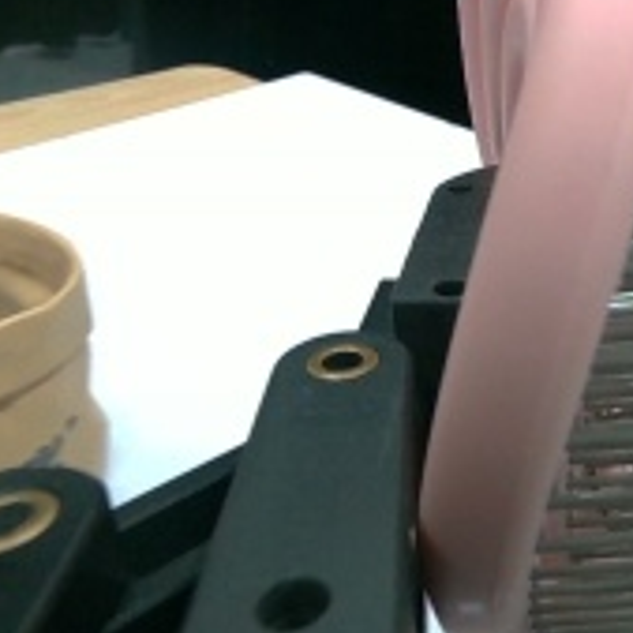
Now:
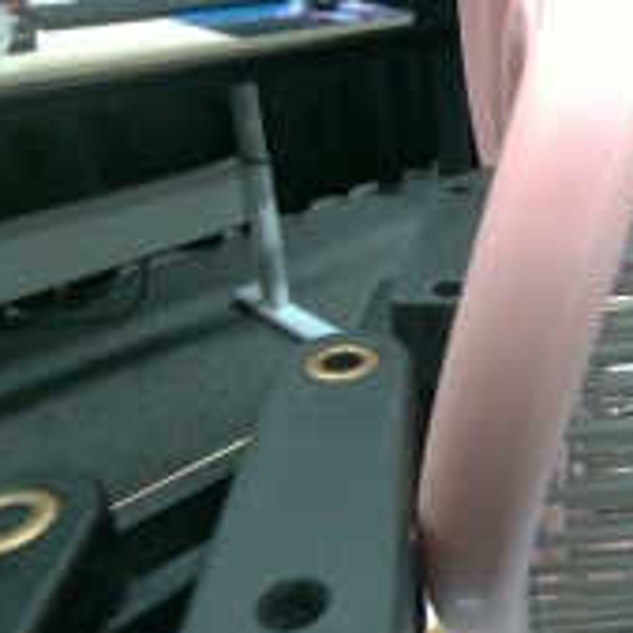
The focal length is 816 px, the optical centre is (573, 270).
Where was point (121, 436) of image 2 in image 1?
out of view
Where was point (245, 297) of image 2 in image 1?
out of view
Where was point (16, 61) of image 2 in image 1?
out of view
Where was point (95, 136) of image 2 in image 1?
out of view
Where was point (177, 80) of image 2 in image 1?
out of view
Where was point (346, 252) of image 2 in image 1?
out of view
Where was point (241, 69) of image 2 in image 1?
out of view
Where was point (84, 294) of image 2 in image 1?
out of view
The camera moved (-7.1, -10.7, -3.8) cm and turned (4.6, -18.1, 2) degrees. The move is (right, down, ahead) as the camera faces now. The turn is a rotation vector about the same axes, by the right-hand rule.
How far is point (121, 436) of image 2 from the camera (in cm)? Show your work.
Match in image 1: out of view, so can't triangulate
Estimated depth ≈ 153.8 cm
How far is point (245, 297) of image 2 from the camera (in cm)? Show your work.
Match in image 1: out of view, so can't triangulate
Estimated depth ≈ 195.5 cm
